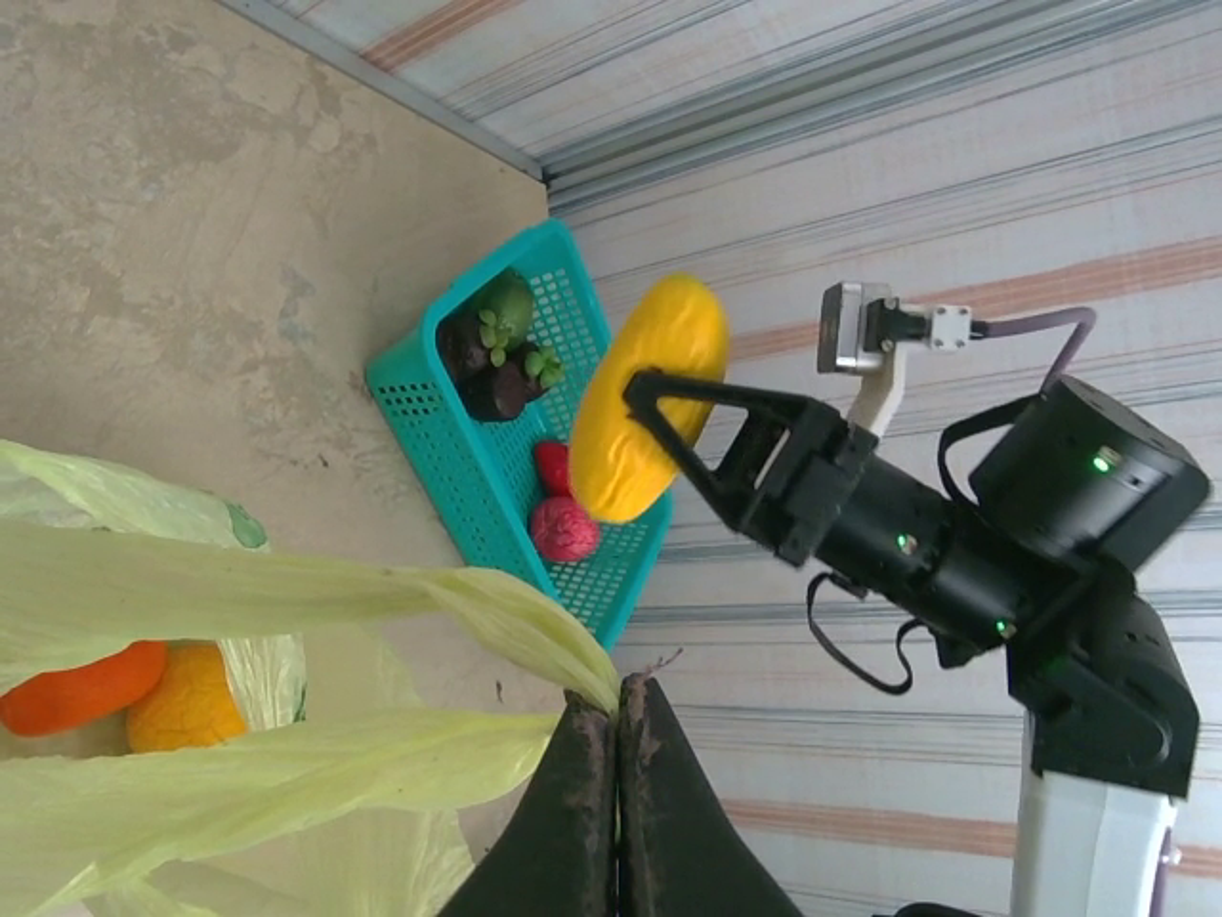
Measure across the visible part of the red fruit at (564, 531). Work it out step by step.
Actual span ~ 6.3 cm
Opposite edges: (564, 497), (564, 560)
Span in the image = 560 - 497 = 63 px
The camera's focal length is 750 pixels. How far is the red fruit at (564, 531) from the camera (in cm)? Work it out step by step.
Distance = focal length * actual span / span in the image = 750 * 6.3 / 63 = 75.0 cm
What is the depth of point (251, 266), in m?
0.522
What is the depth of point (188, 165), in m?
0.489
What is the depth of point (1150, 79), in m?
0.660
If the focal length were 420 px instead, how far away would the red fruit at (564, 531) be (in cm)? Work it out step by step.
Distance = focal length * actual span / span in the image = 420 * 6.3 / 63 = 42.0 cm
